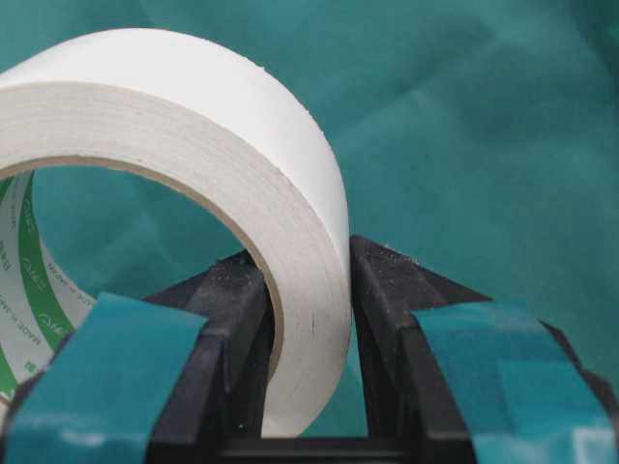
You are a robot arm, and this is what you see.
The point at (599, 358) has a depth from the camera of 0.322 m.
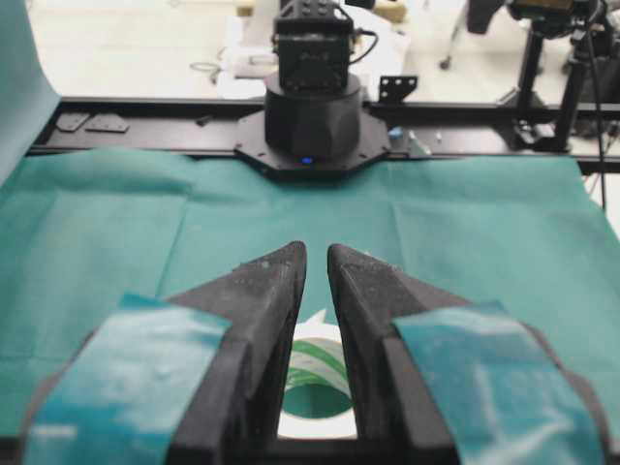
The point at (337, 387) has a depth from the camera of 0.484 m.
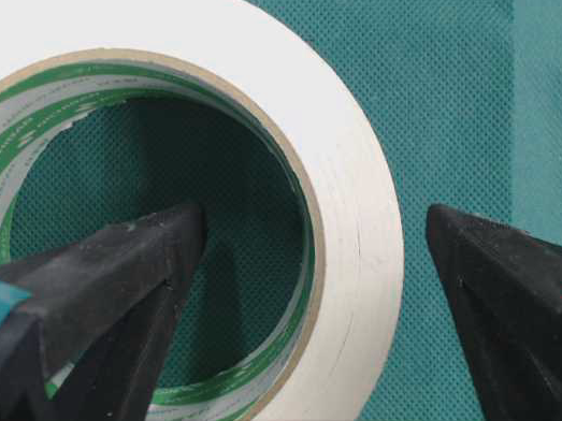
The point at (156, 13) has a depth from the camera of 0.127 m.
